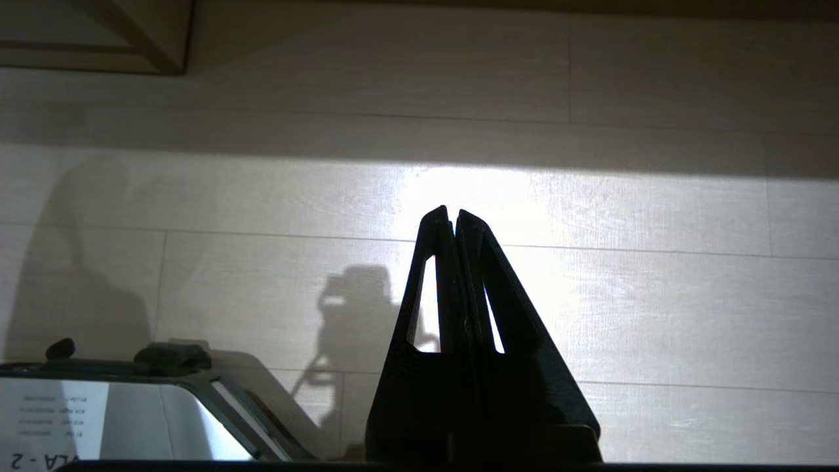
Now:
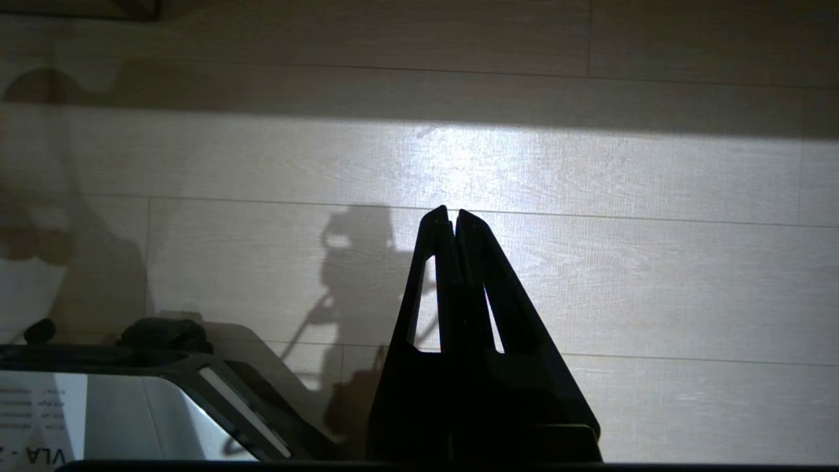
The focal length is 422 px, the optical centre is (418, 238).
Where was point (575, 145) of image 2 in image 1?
[561, 183]
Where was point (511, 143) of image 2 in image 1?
[502, 182]
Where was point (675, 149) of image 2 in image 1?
[652, 187]
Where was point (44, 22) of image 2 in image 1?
[84, 77]
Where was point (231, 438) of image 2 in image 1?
[239, 445]
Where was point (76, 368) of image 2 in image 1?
[98, 376]
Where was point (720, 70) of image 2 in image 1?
[687, 117]
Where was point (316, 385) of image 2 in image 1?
[316, 412]
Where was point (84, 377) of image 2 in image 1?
[105, 385]
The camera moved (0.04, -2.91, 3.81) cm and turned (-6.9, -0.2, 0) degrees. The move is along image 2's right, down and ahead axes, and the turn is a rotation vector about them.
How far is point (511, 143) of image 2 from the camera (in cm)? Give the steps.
Match in image 1: (502, 182)
Lens distortion: small
With the camera's turn undone = (502, 182) rotated by (6.9, 0.2, 0) degrees = (506, 129)
Disparity in y = 129 − 143 = -14 px
Pixels from centre = 129 − 238 = -109 px
Depth = (focal length × move down − pixels from centre × move ahead) / disparity = (422 × (-2.91) − (-109) × 3.81) / (-14) = (-1228.02 − (-415.29)) / (-14) = -812.73 / (-14) = 58.1 cm
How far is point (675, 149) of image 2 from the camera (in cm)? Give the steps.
Match in image 1: (652, 187)
Lens distortion: small
With the camera's turn undone = (652, 187) rotated by (6.9, 0.2, 0) degrees = (659, 134)
Disparity in x = 659 − 675 = -16 px
Pixels from centre = 659 − 418 = 241 px
Depth = (focal length × move right − pixels from centre × move ahead) / disparity = (422 × 0.04 − 241 × 3.81) / (-16) = (16.88 − 918.21) / (-16) = -901.33 / (-16) = 56.3 cm
